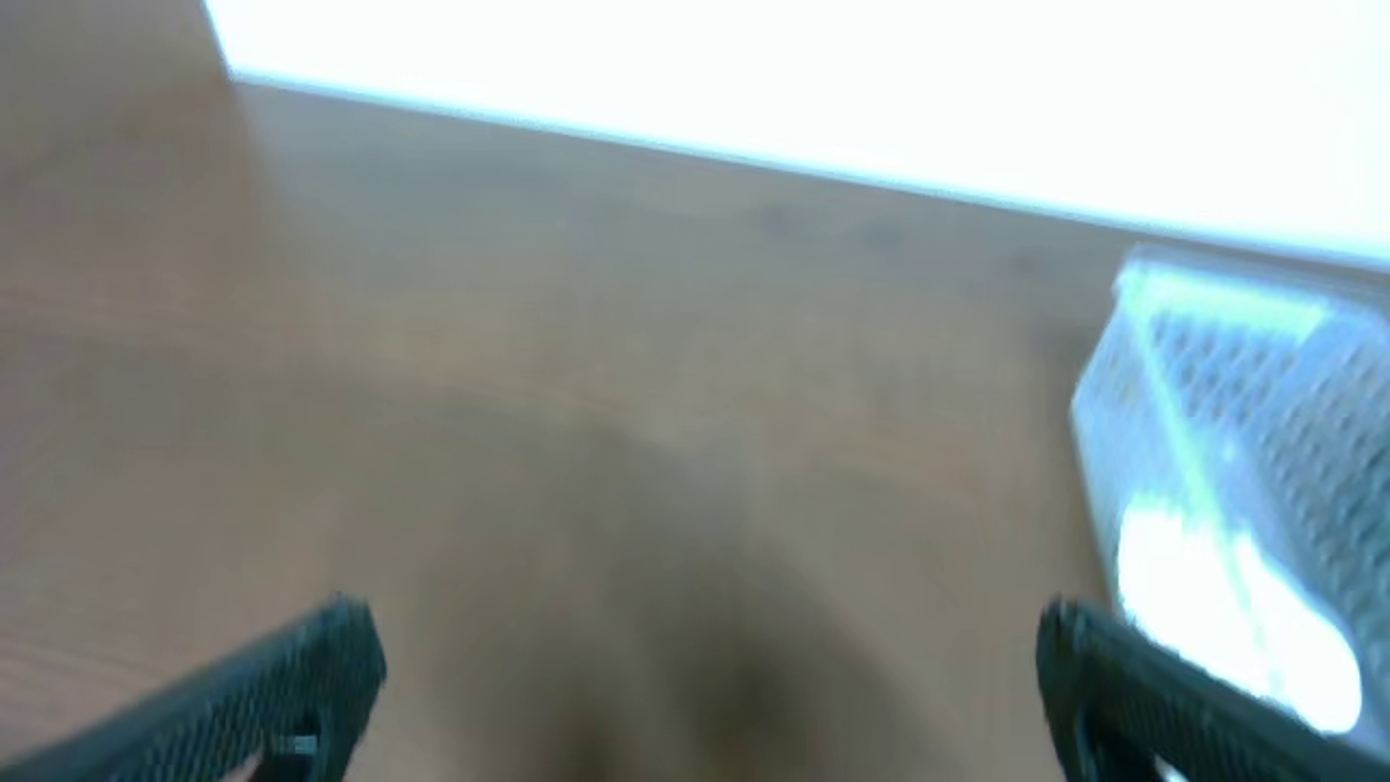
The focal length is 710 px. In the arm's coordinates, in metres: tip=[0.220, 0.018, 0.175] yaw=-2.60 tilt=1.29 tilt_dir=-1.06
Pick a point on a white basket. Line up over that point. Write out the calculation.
White basket: pixel (1232, 392)
Going straight down, the gripper lands: below the image
Gap right in the image ≈ 0.318 m
Gap up in the image ≈ 0.247 m
Image right, in the arm's axes = (cos(yaw), sin(yaw)) = (cos(-2.60), sin(-2.60)) = (-0.857, -0.516)
Image up, in the arm's axes = (-sin(yaw), cos(yaw)) = (0.516, -0.857)
Move = gap right × image right + gap up × image up = 0.318 × (-0.857, -0.516) + 0.247 × (0.516, -0.857) = (-0.145, -0.376) m
Target = tip + move = (0.220, 0.018) + (-0.145, -0.376) = (0.075, -0.358) m
Length of the move = √((-0.145)² + (-0.376)²) = 0.403 m
Lined up already (within 0.02 m)? 0.403 ≥ 0.02, so no
